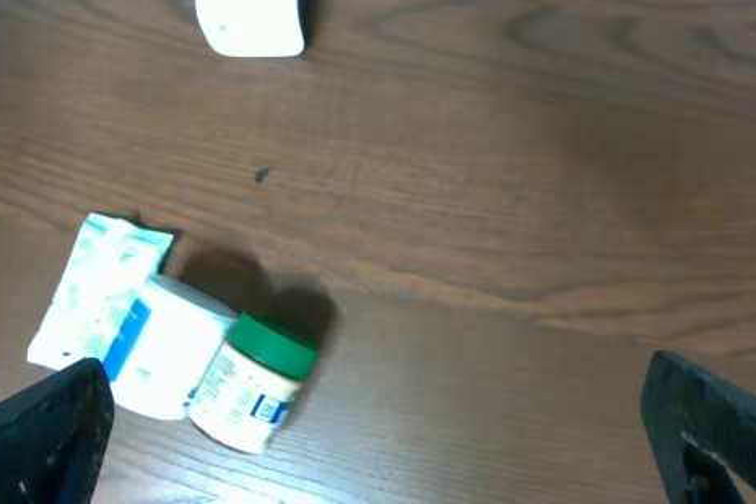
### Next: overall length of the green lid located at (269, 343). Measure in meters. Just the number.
0.065

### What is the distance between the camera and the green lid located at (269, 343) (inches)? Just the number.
14.8

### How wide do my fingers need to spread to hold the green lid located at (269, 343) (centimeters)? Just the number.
2.7

